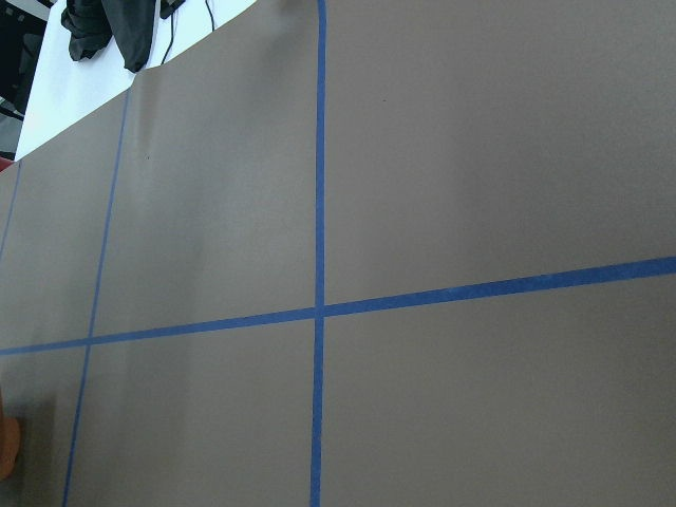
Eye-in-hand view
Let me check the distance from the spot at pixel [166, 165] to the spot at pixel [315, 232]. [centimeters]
30 cm
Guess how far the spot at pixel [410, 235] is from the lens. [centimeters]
39 cm
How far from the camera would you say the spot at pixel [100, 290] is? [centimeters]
67 cm
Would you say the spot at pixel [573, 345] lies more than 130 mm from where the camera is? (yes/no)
yes
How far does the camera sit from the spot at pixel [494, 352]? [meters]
0.33 m
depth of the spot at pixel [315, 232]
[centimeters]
45 cm
